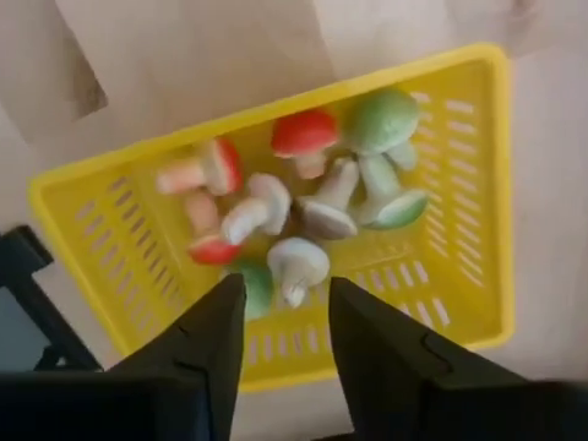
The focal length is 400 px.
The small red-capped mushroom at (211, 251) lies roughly 7 centimeters from the fingertips.
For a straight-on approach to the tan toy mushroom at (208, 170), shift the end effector 3 centimeters left and 2 centimeters up.
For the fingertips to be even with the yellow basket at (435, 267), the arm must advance 7 centimeters.
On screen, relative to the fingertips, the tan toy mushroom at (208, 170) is higher.
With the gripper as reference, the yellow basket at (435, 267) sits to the right.
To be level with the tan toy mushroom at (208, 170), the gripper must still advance 6 centimeters.
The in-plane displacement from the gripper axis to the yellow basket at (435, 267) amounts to 7 centimeters right and 3 centimeters down.
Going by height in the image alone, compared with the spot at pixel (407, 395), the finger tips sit higher.
